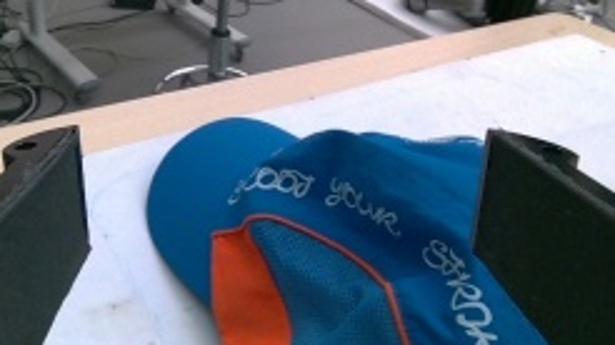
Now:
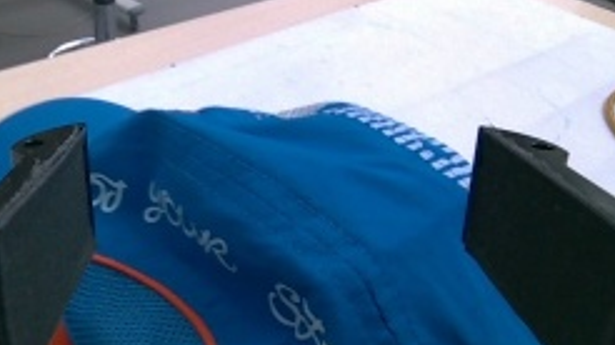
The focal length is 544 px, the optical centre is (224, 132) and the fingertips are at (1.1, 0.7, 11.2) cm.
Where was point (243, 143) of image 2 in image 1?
[408, 155]
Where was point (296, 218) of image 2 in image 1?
[447, 202]
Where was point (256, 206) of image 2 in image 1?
[420, 193]
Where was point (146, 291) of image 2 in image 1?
[329, 248]
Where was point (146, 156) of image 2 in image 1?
[333, 160]
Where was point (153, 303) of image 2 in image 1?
[335, 256]
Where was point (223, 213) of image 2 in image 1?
[396, 196]
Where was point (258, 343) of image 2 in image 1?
[418, 275]
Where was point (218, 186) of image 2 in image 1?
[392, 180]
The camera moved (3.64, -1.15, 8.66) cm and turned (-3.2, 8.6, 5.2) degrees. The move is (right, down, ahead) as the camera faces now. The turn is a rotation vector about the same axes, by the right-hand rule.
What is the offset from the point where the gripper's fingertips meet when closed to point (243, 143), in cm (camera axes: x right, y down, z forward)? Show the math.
In image 1: (408, 155)
Lens distortion: small
Without the rotation = (408, 155) rotated by (3.2, -8.6, -5.2) degrees = (321, 112)
Disparity in x = 321 - 243 = 78 px
Pixels from centre = 321 - 224 = 97 px
Depth = (focal length * move right - pixels from centre * move ahead) / disparity = (544 * 3.64 - 97 * 8.66) / 78 = (1980.16 - 840.02) / 78 = 1140.14 / 78 = 14.6 cm
Right of the camera = (x - centre x) * depth / focal length = (243 - 224) * 14.6 / 544 = 0.5 cm
Down from the camera = (y - centre y) * depth / focal length = (143 - 132) * 14.6 / 544 = 0.3 cm
Offset = (right, down, depth) - fingertips = (0.5, 0.3, 14.6) - (1.1, 0.7, 11.2) = (-0.6, -0.4, 3.4) cm
Is that point where the fingertips would close? no
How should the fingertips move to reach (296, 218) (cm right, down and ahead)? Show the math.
In image 1: (447, 202)
Lens distortion: small
Without the rotation = (447, 202) rotated by (3.2, -8.6, -5.2) degrees = (360, 153)
Disparity in y = 153 - 218 = -65 px
Pixels from centre = 153 - 132 = 21 px
Depth = (focal length * move down - pixels from centre * move ahead) / disparity = (544 * (-1.15) - 21 * 8.66) / (-65) = (-625.6 - 181.86) / (-65) = -807.46 / (-65) = 12.4 cm
Right of the camera = (x - centre x) * depth / focal length = (296 - 224) * 12.4 / 544 = 1.6 cm
Down from the camera = (y - centre y) * depth / focal length = (218 - 132) * 12.4 / 544 = 2.0 cm
Offset = (right, down, depth) - fingertips = (1.6, 2.0, 12.4) - (1.1, 0.7, 11.2) = (0.5, 1.3, 1.2) cm
Is that point where the fingertips would close? maybe
